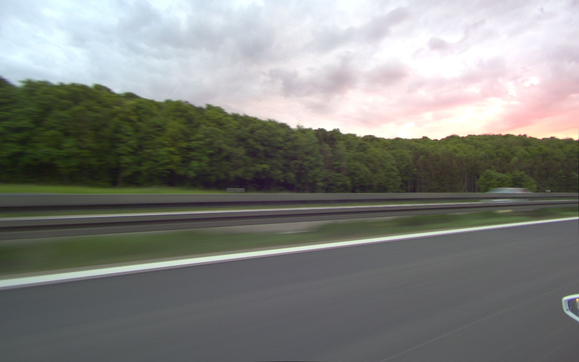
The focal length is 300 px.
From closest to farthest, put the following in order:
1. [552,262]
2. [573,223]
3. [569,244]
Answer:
[552,262] < [569,244] < [573,223]

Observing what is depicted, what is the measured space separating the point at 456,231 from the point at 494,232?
118 cm

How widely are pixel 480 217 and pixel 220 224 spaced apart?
1134 centimetres

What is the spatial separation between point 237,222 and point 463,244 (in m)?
5.70

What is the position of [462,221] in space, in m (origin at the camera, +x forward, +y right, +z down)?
(11.50, 6.60, 1.43)

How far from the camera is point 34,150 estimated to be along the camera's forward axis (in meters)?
78.5

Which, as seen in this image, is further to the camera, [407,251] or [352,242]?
[352,242]

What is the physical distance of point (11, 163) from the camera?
77002 mm

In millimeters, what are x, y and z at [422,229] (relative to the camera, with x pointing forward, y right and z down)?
(9573, 4215, 1430)

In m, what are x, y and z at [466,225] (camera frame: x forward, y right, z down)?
(10.69, 6.31, 1.47)

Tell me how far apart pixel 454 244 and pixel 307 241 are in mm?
3718

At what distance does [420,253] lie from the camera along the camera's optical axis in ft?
20.9

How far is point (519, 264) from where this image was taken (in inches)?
227

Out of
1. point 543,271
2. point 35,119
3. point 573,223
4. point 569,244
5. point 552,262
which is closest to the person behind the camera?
point 543,271

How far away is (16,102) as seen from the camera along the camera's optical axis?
260ft

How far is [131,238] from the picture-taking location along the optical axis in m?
6.82

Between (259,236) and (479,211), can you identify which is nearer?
(259,236)

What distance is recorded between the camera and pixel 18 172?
78472 mm

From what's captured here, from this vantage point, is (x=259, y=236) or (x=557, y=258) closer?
(x=557, y=258)

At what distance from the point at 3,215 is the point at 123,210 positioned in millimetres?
2512

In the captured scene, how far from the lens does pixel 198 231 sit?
24.6 ft

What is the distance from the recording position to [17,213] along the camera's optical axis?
6341 mm

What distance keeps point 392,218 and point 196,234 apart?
750 centimetres
